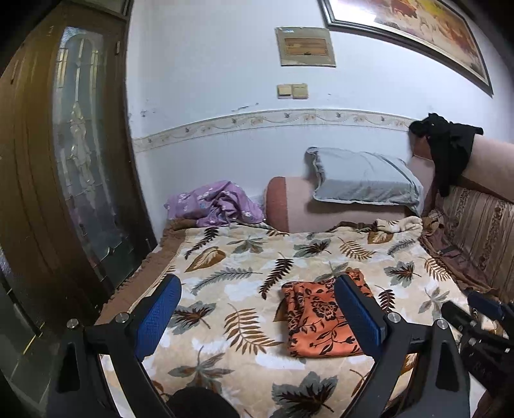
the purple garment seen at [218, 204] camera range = 891mm
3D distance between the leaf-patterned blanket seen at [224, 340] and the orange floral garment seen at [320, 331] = 234mm
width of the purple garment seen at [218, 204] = 198mm
